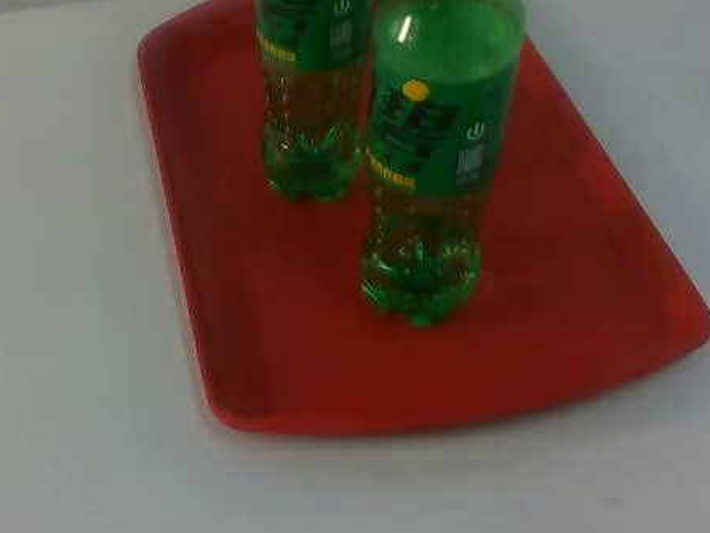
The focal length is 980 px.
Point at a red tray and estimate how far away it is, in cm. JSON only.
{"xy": [584, 306], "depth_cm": 51.5}
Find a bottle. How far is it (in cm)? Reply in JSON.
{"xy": [450, 26], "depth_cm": 38.3}
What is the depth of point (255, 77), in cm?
65.6
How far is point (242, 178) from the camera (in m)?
0.592
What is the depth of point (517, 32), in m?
0.391
